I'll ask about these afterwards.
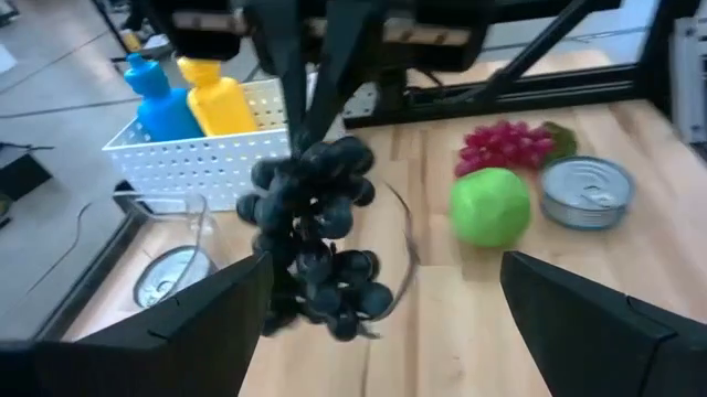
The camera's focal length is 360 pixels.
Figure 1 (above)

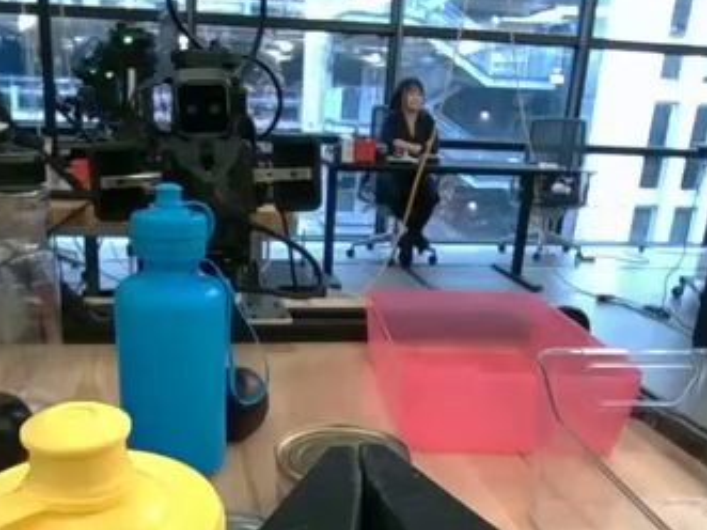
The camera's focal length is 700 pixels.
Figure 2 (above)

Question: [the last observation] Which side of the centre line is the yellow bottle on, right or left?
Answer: left

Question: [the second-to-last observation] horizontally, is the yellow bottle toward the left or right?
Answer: left

